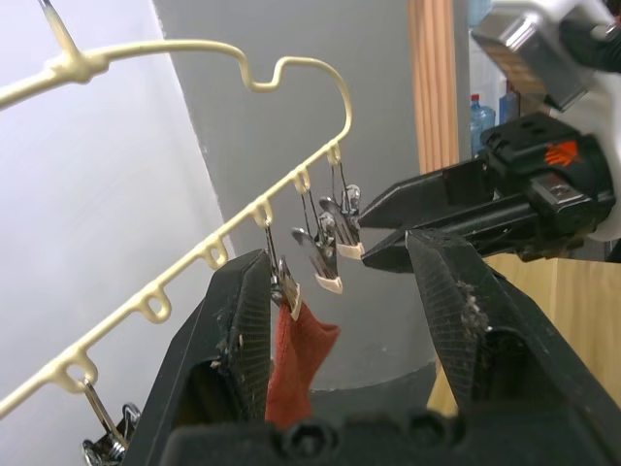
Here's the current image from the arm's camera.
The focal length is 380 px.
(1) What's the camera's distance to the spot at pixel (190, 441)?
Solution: 0.056 m
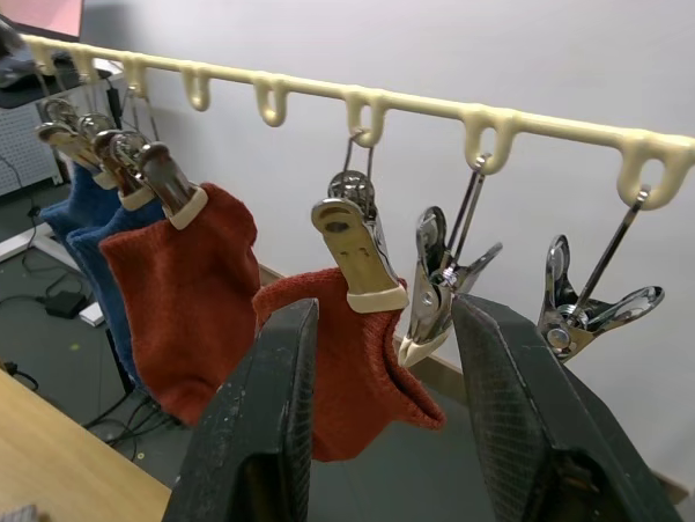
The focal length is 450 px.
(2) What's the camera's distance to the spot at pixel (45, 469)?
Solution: 0.287 m
